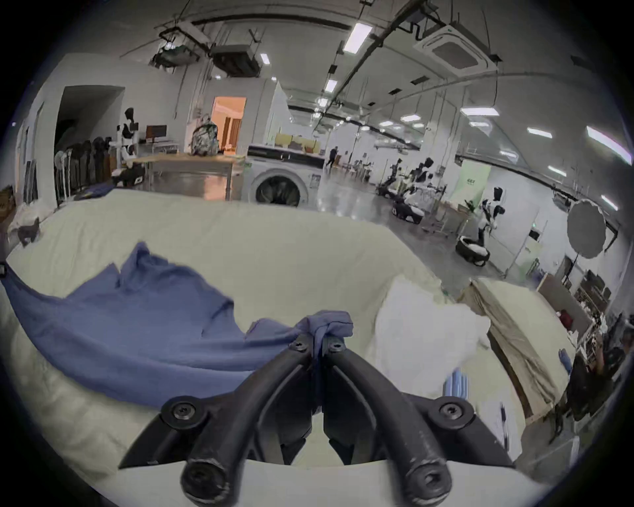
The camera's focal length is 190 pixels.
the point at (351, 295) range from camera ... 1.5 ft
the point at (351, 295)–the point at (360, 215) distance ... 10.5 ft
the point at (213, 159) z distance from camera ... 3.4 ft
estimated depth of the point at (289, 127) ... 20.7 ft
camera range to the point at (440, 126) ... 14.3 ft
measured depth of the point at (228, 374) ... 0.7 ft
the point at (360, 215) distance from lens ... 11.3 ft
